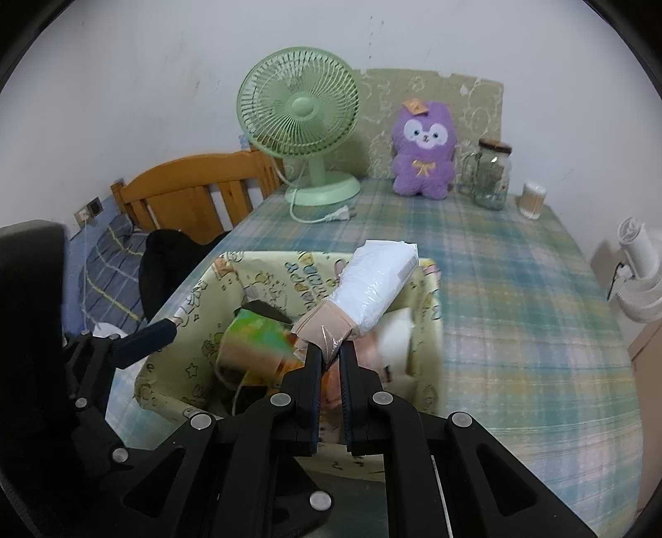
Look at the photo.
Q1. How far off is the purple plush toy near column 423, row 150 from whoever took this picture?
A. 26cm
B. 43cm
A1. B

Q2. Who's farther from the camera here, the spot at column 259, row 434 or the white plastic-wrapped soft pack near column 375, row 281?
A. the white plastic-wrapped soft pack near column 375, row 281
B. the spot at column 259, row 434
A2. A

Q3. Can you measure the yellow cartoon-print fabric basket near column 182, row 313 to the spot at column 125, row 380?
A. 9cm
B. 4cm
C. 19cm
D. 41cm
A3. C

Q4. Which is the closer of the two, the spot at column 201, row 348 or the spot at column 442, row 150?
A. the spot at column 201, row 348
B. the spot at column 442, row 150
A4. A

